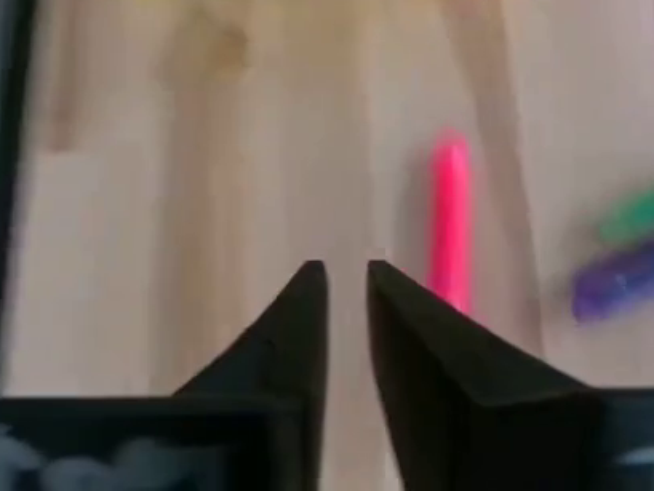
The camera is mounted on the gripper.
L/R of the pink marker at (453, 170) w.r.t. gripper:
right
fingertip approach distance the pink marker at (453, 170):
2.4 inches
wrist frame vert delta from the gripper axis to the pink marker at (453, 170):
up: 0.3 inches
